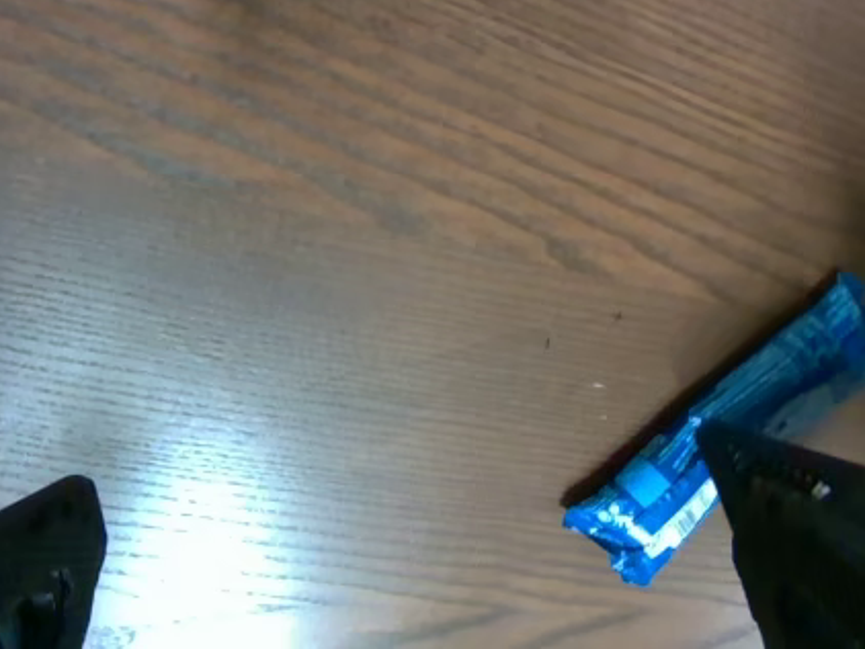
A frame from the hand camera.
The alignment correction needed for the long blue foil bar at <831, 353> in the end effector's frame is 21.5 cm right and 11.1 cm down.
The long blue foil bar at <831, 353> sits 32.8 cm from the gripper's fingertips.
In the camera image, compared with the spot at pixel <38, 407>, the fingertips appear lower.
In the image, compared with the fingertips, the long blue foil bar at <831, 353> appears higher.
